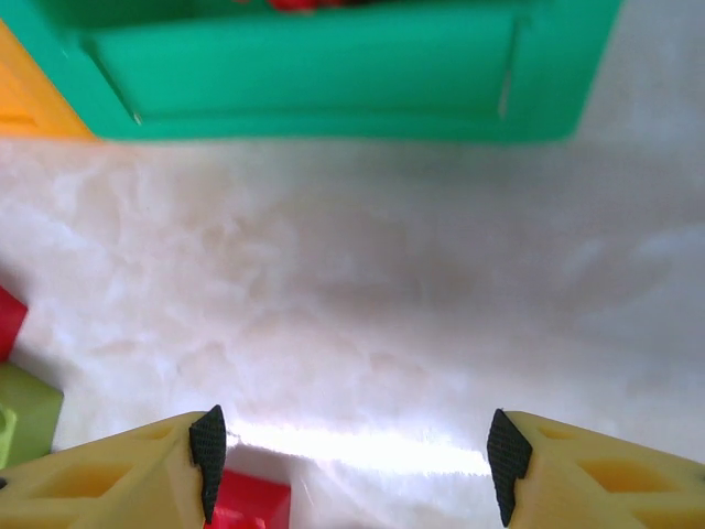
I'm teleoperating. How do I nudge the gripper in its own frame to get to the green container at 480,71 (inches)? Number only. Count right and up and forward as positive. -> (1.0, 2.8, 0.9)
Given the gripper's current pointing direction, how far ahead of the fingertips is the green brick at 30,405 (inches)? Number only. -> 2.1
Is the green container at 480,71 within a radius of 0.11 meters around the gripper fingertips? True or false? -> True
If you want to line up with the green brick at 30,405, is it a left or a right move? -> left
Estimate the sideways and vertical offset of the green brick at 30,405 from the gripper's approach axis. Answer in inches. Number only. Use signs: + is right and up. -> (-4.8, -1.7)
